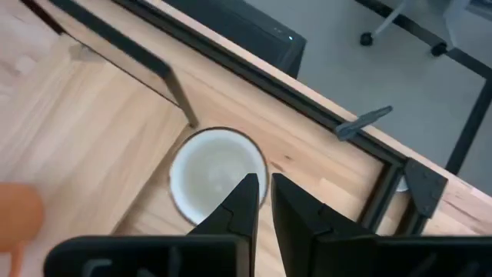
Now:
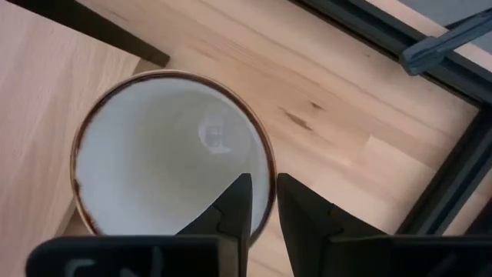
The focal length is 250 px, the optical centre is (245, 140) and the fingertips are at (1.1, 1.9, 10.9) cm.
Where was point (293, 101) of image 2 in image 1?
[274, 155]
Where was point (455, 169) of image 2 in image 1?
[373, 199]
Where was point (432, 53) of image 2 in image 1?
[350, 129]
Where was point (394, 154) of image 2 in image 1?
[337, 190]
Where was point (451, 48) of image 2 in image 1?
[359, 127]
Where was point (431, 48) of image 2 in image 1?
[349, 126]
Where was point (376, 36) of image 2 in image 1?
[320, 119]
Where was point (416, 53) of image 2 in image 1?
[342, 128]
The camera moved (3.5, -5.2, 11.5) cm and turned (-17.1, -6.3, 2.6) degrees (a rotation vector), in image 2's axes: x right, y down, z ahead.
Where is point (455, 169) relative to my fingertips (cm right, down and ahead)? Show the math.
Match in image 1: (373, 199)
Lens distortion: small
Corrected for the turn = (373, 199) rotated by (17.1, 6.3, -2.6) degrees = (408, 118)
Disparity in y = 118 - 169 = -51 px
Pixels from centre = 118 - 140 = -22 px
Depth = (focal length * move down - pixels from centre * move ahead) / disparity = (250 * (-5.2) - (-22) * 11.5) / (-51) = (-1300 - (-253)) / (-51) = -1047 / (-51) = 20.5 cm
Right of the camera: about 17.5 cm
Down from the camera: about 2.5 cm
Offset = (right, down, depth) - fingertips = (17.5, 2.5, 20.5) - (1.1, 1.9, 10.9) = (16.4, 0.6, 9.6) cm
Would closing now pinch that exact spot? no
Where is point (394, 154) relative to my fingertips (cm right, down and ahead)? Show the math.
Match in image 1: (337, 190)
Lens distortion: small
Corrected for the turn = (337, 190) rotated by (17.1, 6.3, -2.6) degrees = (369, 110)
Disparity in y = 110 - 154 = -44 px
Pixels from centre = 110 - 140 = -30 px
Depth = (focal length * move down - pixels from centre * move ahead) / disparity = (250 * (-5.2) - (-30) * 11.5) / (-44) = (-1300 - (-345)) / (-44) = -955 / (-44) = 21.7 cm
Right of the camera: about 13.1 cm
Down from the camera: about 1.2 cm
Offset = (right, down, depth) - fingertips = (13.1, 1.2, 21.7) - (1.1, 1.9, 10.9) = (12.0, -0.7, 10.8) cm
Would closing now pinch that exact spot? no
